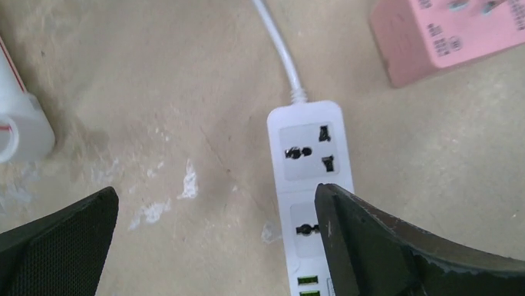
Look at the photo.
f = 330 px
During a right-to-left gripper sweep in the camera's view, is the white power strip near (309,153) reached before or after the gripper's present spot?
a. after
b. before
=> b.
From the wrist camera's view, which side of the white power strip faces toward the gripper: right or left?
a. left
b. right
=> a.
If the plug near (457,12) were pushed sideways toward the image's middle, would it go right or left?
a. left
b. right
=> a.
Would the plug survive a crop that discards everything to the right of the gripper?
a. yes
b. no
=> b.
